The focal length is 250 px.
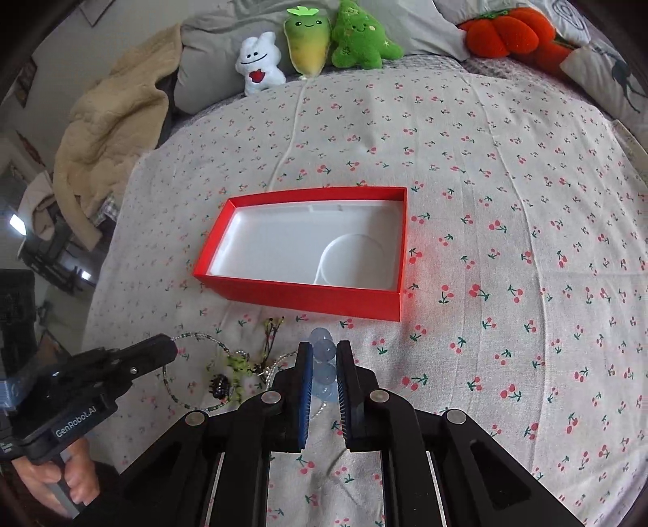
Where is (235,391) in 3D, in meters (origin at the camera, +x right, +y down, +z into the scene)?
(-0.082, 0.097, 0.203)

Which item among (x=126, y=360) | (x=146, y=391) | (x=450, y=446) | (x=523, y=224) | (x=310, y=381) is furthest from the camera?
(x=146, y=391)

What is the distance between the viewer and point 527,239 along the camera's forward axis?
17.8 centimetres

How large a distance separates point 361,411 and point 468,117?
383 mm

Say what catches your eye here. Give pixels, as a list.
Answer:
- orange pumpkin cushion (506, 30)
- thin clear-bead strand (195, 335)

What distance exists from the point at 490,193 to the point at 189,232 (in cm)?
38.6

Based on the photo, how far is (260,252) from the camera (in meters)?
0.22

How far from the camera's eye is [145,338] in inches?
10.27

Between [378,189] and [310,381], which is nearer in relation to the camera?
[310,381]

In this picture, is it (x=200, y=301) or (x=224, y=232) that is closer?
(x=224, y=232)

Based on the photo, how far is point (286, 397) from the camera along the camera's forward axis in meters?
0.08

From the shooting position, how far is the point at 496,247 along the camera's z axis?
0.19m

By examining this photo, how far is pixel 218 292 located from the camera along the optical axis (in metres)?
0.23

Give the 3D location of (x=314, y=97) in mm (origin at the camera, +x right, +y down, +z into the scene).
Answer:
(-18, -318, 334)

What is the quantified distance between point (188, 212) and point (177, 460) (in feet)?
1.25

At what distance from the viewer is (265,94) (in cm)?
38.4

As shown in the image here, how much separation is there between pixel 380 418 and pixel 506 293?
167mm

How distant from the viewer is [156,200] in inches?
17.29
